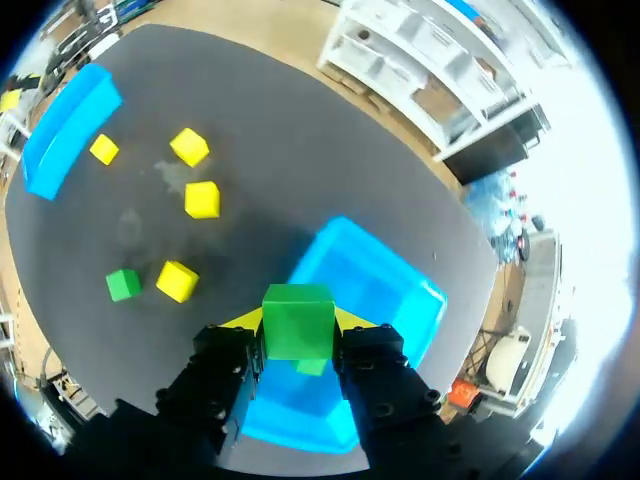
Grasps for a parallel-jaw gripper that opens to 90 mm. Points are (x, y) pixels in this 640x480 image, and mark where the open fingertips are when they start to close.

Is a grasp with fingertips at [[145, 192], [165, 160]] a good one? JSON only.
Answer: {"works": false, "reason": "misses"}

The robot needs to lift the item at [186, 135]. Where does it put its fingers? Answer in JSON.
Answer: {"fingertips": [[172, 170], [210, 134]]}

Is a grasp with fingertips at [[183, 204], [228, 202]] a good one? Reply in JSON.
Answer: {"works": true}

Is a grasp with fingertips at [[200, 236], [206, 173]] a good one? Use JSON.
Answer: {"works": true}

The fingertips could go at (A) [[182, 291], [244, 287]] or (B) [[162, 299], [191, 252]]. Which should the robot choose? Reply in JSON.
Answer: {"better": "B", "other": "finger_hits_object"}

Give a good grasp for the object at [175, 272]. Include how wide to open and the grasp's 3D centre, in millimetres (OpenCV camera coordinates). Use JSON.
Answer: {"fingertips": [[162, 267], [201, 293]], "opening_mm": 55, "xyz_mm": [-136, 50, 196]}

